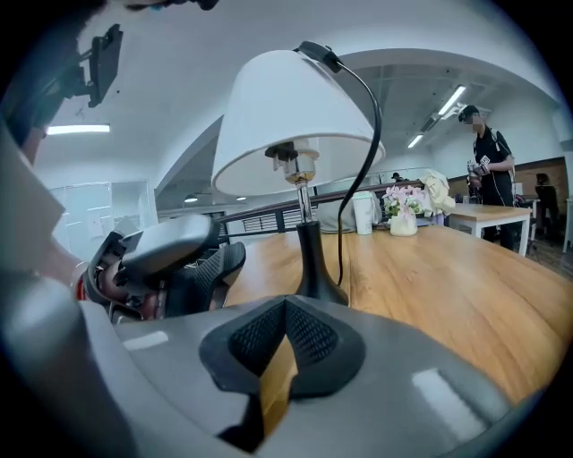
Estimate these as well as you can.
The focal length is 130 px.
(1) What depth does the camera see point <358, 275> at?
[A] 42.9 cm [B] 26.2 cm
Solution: B
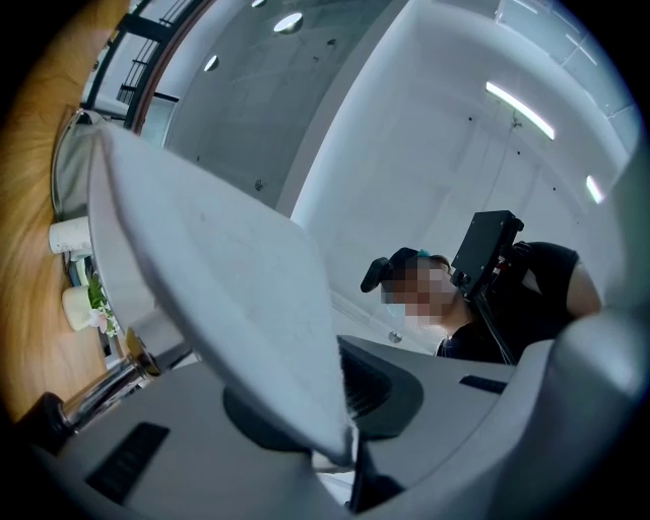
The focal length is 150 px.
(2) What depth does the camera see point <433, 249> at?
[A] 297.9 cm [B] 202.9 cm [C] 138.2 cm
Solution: B
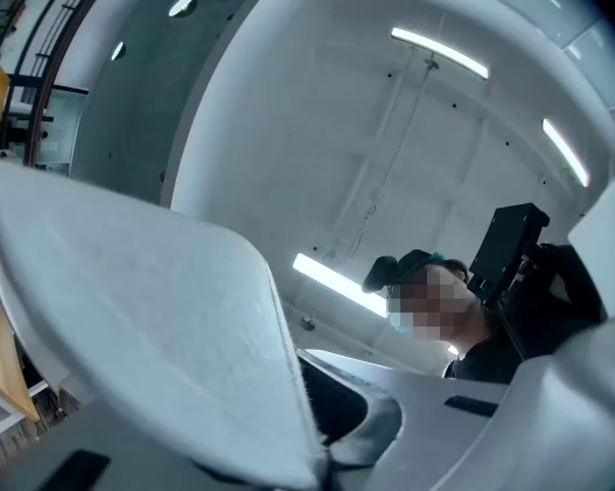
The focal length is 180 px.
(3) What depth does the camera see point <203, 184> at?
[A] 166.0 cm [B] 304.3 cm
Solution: A
